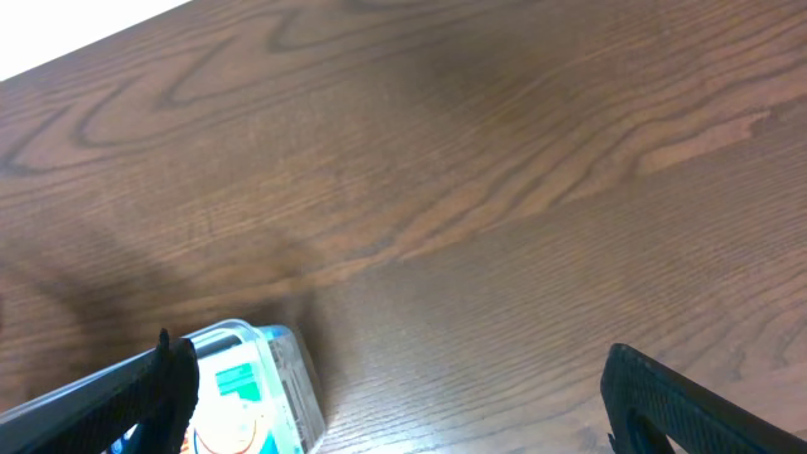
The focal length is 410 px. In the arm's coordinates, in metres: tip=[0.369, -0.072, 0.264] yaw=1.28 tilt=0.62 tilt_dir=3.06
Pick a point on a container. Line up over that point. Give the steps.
Container: pixel (256, 414)
Going straight down, the gripper lands at: (447, 319)
Error right in the image ≈ -0.152 m
Error up in the image ≈ -0.076 m
Image right, in the arm's axes = (cos(yaw), sin(yaw)) = (cos(1.28), sin(1.28)) = (0.287, 0.958)
Image up, in the arm's axes = (-sin(yaw), cos(yaw)) = (-0.958, 0.287)
Move = error right × image right + error up × image up = -0.152 × (0.287, 0.958) + (-0.076) × (-0.958, 0.287) = (0.029, -0.167) m
Target = tip + move = (0.369, -0.072) + (0.029, -0.167) = (0.398, -0.239) m
Length of the move = √(0.029² + (-0.167)²) = 0.169 m
Lined up before the move (within 0.02 m)? 0.169 ≥ 0.02, so no
